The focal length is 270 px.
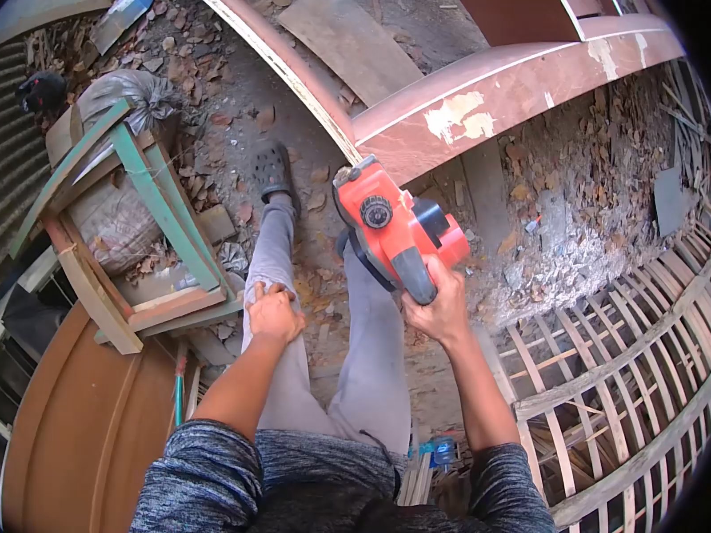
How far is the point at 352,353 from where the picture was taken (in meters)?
0.599

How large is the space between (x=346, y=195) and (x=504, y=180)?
29.10 inches

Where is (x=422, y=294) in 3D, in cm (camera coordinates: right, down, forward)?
(8.2, 3.4, 32.9)

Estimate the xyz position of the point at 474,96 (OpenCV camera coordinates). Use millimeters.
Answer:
(186, -253, 324)

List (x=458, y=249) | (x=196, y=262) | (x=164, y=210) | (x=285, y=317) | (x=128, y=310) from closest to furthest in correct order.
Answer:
1. (x=458, y=249)
2. (x=285, y=317)
3. (x=164, y=210)
4. (x=196, y=262)
5. (x=128, y=310)

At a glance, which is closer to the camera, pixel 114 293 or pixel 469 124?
pixel 469 124

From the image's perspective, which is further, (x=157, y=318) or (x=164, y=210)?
(x=157, y=318)

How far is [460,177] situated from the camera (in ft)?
2.721

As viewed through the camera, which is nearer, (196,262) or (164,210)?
(164,210)

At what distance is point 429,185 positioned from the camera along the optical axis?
0.858 metres

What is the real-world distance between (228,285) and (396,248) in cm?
64.8

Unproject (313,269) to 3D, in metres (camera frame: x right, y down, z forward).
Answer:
(-0.165, 0.012, 1.075)

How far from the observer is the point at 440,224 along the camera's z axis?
0.362 meters

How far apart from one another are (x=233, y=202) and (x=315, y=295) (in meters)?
0.530

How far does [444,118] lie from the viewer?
347mm

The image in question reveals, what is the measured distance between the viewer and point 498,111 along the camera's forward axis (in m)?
0.334

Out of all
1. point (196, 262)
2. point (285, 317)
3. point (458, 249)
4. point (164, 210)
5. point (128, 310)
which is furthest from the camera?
point (128, 310)

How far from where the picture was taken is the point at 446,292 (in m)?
0.329

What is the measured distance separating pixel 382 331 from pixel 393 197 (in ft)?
1.037

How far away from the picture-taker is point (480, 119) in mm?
346

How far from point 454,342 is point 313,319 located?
3.298 feet

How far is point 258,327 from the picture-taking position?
471 millimetres

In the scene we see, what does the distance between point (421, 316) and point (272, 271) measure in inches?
15.35
